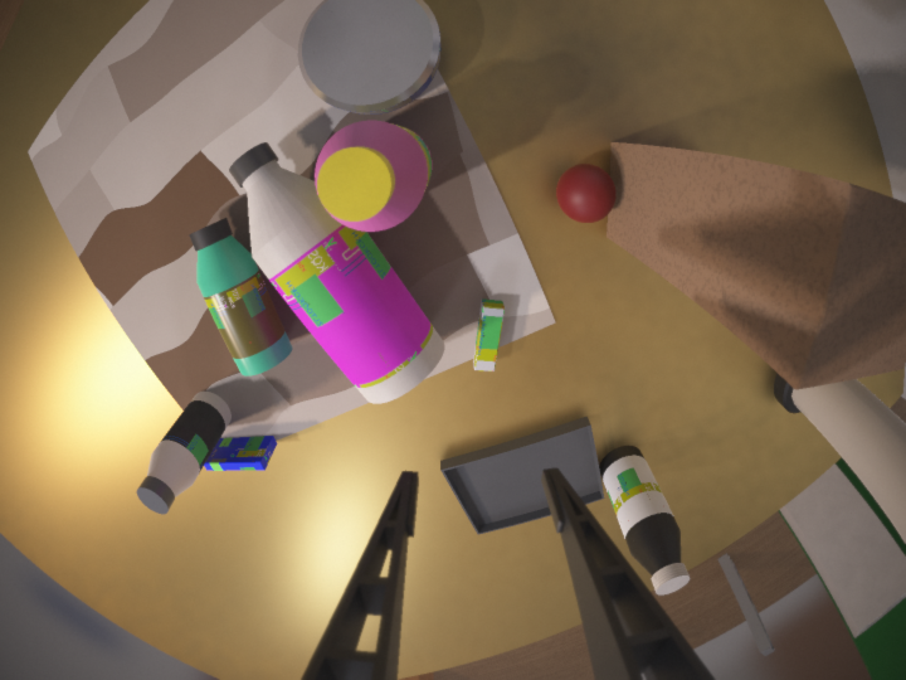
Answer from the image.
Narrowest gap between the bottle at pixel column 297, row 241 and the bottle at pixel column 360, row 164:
0.004 m
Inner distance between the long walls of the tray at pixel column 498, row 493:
0.108 m
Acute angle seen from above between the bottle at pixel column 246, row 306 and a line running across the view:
76°
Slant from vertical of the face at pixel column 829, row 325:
90°
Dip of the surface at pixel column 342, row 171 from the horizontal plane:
0°
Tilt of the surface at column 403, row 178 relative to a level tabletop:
59°
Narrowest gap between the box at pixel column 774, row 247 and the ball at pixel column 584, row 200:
0.005 m
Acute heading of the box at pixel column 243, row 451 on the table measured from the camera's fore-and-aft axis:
84°
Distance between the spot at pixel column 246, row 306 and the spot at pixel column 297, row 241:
0.078 m
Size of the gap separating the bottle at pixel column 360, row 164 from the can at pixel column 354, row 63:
0.009 m
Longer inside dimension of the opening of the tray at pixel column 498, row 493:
0.138 m
